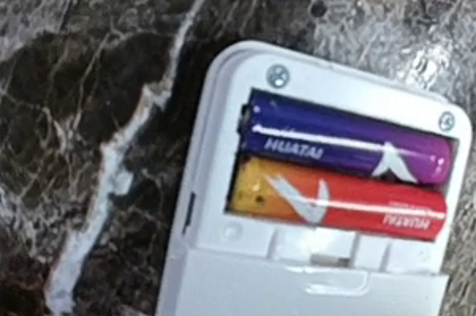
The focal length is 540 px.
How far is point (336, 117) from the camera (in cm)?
9.4
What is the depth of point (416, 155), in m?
0.100
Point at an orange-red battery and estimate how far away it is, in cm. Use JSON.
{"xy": [287, 191], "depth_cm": 9.1}
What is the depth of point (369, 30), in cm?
11.1
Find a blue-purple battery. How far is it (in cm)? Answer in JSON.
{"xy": [282, 128], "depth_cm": 9.0}
